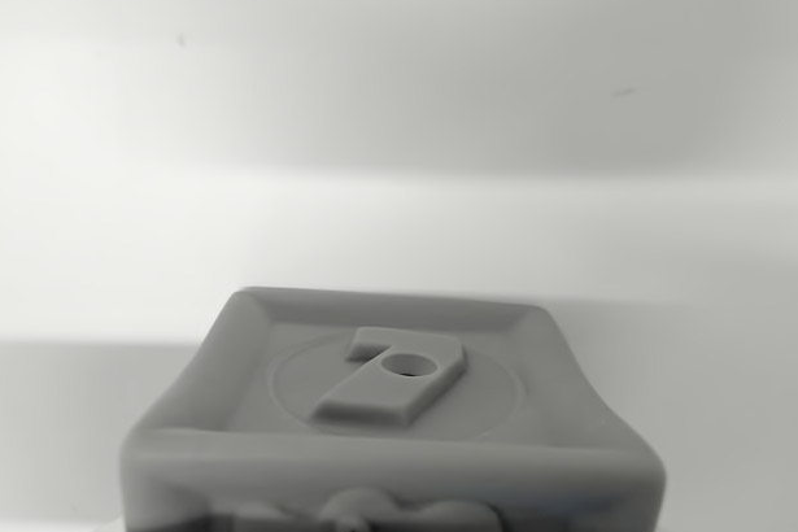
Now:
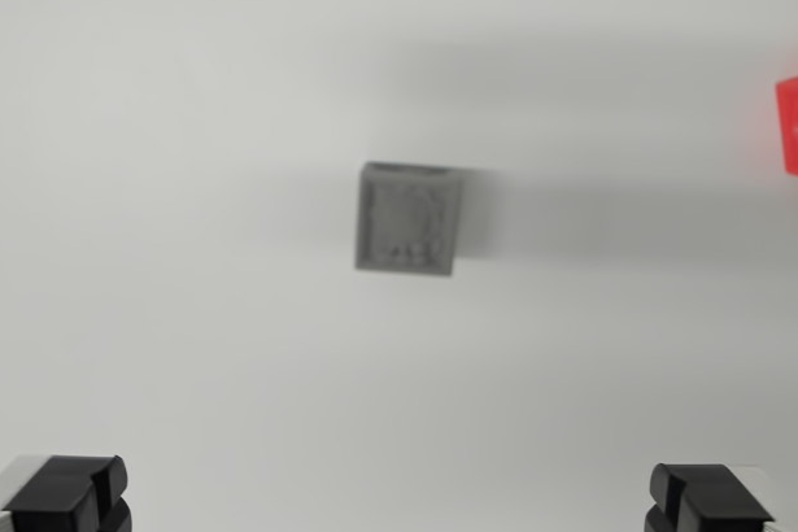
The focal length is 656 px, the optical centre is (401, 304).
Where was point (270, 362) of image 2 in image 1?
out of view
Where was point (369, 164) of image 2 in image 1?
[253, 293]
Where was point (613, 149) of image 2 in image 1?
out of view
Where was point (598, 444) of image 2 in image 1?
out of view
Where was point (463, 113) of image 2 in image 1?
[588, 116]
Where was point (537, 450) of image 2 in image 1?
out of view
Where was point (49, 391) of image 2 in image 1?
out of view
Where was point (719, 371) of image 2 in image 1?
out of view
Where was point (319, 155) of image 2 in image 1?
[77, 266]
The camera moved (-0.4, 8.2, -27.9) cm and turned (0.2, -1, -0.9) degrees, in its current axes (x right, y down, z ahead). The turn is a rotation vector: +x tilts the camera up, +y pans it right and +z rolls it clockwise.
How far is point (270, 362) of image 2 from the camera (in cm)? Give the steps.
In image 1: out of view, so can't triangulate
Depth by eye ≈ 43.3 cm
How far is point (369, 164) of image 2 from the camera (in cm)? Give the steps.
In image 1: (253, 293)
Lens distortion: small
Without the rotation = (253, 293) rotated by (-0.2, 1, 0.9) degrees = (265, 293)
Parallax in y = 293 - 164 = 129 px
Pixels from centre = 293 - 304 = -11 px
Depth = (focal length * move down - pixels from centre * move ahead) / parallax = (656 * 8.2 - (-11) * (-27.9)) / 129 = (5379.2 - 306.9) / 129 = 5072.3 / 129 = 39.3 cm
